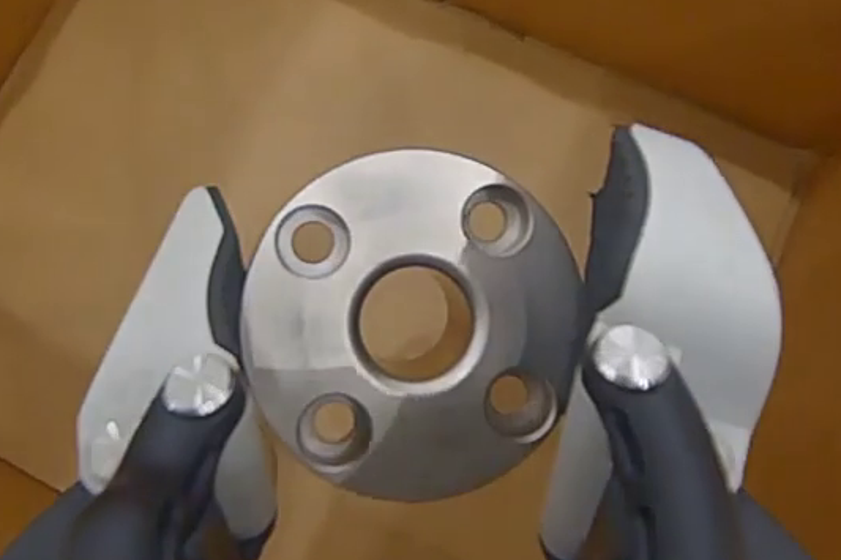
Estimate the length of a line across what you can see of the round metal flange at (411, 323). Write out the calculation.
Actual size ≈ 5.3 cm
Edge pixels: (411, 150), (411, 500)
Size in the image = 500 − 150 = 350 px
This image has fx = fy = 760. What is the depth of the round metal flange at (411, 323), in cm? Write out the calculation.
Distance = focal length × actual size / size in the image = 760 × 5.3 / 350 = 11.5 cm
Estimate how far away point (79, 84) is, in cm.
28.7
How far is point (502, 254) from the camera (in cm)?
11.2
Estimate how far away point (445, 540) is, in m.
0.24
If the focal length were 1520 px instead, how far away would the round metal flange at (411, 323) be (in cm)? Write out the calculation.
Distance = focal length × actual size / size in the image = 1520 × 5.3 / 350 = 23.0 cm
